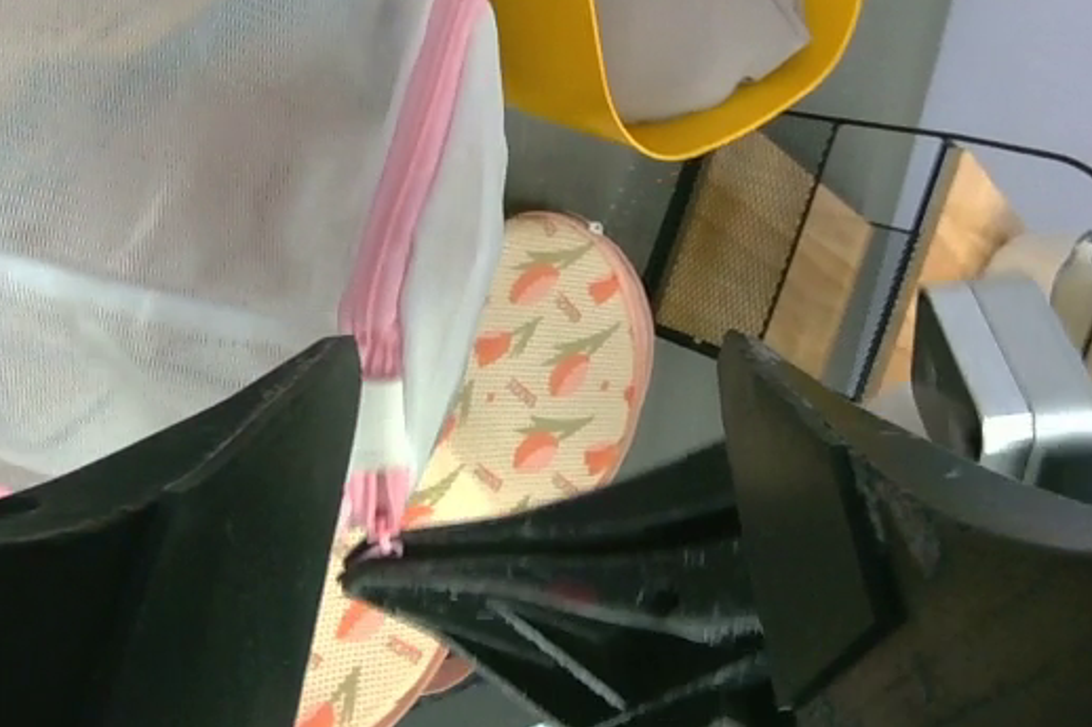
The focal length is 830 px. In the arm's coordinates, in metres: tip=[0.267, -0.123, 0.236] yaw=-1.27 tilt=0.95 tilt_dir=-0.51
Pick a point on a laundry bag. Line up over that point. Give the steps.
Laundry bag: pixel (540, 430)
Spot straight below the gripper: (402, 302)
Offset right in the picture ≈ 0.194 m
Offset up in the picture ≈ -0.163 m
Picture right, in the arm's axes = (cos(yaw), sin(yaw)) = (cos(-1.27), sin(-1.27)) = (0.296, -0.955)
Picture up, in the arm's axes = (-sin(yaw), cos(yaw)) = (0.955, 0.296)
Move = offset right × picture right + offset up × picture up = 0.194 × (0.296, -0.955) + (-0.163) × (0.955, 0.296) = (-0.098, -0.234) m
New position = tip + move = (0.267, -0.123) + (-0.098, -0.234) = (0.169, -0.357) m
Distance to move = √((-0.098)² + (-0.234)²) = 0.254 m
Lined up before moving (within 0.02 m)? 0.254 ≥ 0.02, so no
